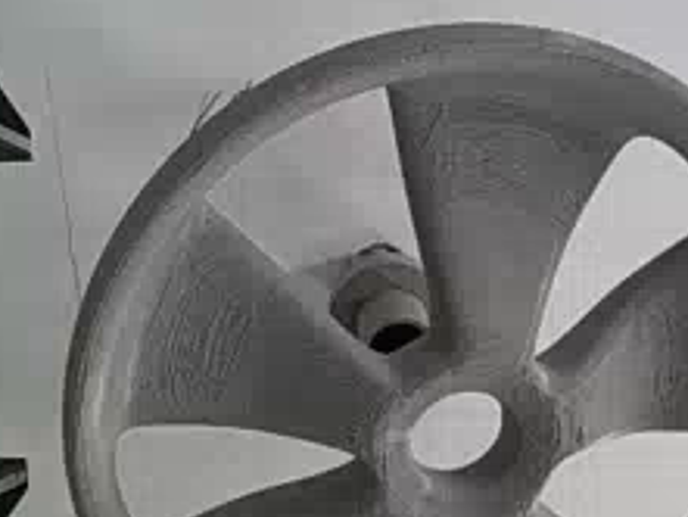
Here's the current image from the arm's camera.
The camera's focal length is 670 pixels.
> Estimate the distance between the camera and the spot at (596,487). Tell me briefly.
It's 0.491 meters away.
> How far is the wheel at (247,316) from where the picture was taken? Tell me briefly.
0.233 meters, roughly.
> I need to know if the round peg at (387,303) is closer than 0.6 meters to the camera. (Y/N)
Y.
> Who's farther from the camera here, the spot at (664,319) or the spot at (362,126)? Tell me briefly.
I think the spot at (362,126).
> Tell me the distance from the viewpoint to the spot at (593,409). Tell me briefly.
0.260 meters from the camera.
